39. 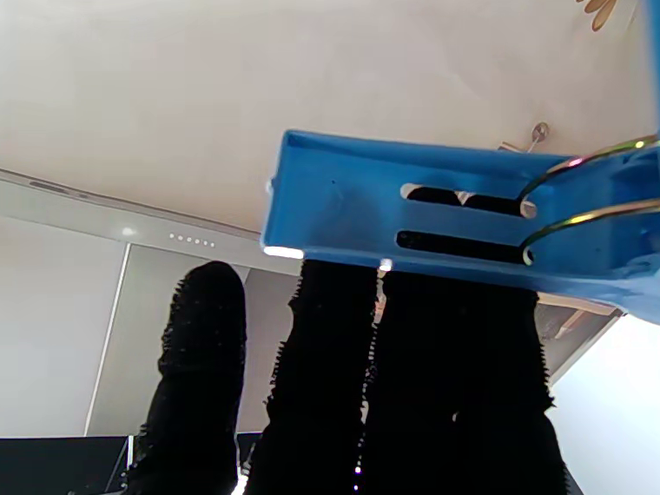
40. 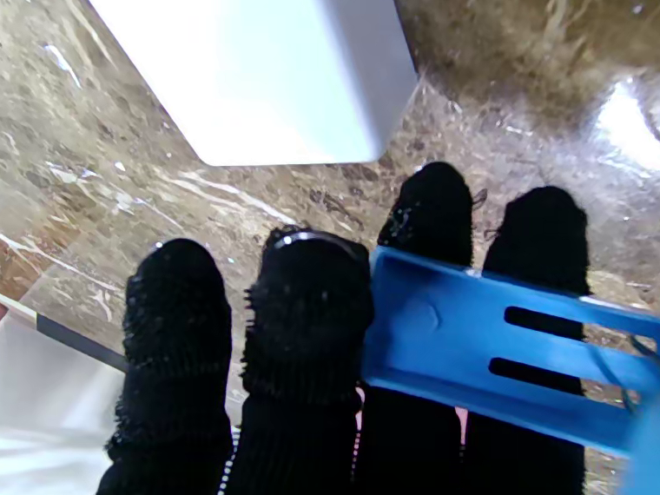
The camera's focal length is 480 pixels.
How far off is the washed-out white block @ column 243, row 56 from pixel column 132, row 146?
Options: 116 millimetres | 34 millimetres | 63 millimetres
116 millimetres
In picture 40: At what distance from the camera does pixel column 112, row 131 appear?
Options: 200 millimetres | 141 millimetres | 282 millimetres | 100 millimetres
200 millimetres
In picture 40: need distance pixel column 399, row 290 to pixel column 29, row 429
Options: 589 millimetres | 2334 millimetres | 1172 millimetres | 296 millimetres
589 millimetres
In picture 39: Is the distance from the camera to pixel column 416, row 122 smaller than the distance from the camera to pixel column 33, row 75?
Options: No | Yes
No
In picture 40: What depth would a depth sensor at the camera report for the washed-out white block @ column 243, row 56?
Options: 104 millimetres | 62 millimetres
104 millimetres
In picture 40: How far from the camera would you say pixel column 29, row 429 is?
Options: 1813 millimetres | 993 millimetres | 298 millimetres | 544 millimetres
544 millimetres
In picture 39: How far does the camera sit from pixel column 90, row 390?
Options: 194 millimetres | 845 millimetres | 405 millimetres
845 millimetres
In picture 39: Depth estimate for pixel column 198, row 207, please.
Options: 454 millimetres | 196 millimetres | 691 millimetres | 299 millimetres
691 millimetres
